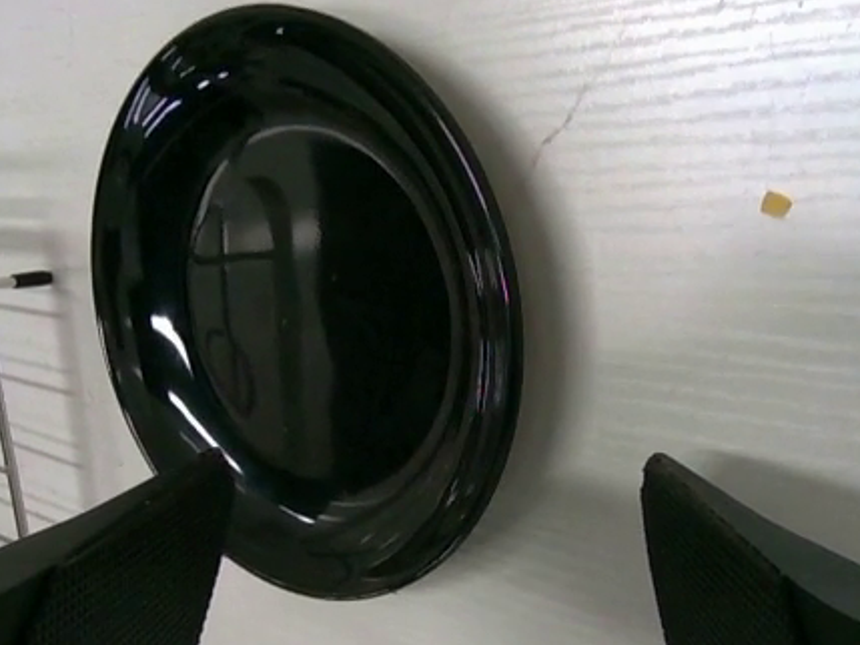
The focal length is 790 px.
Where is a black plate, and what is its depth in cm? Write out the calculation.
Pixel: (309, 299)
Opposite edges: (234, 8), (381, 593)
Apparent size = √((381 − 234)² + (593 − 8)²) = 603 px
Physical size ≈ 14.4 cm
Distance from the camera = focal length × physical size ÷ apparent size = 790 × 14.4 ÷ 603 = 18.9 cm
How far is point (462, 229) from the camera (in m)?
0.164
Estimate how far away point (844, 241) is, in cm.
13.9
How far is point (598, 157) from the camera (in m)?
0.161
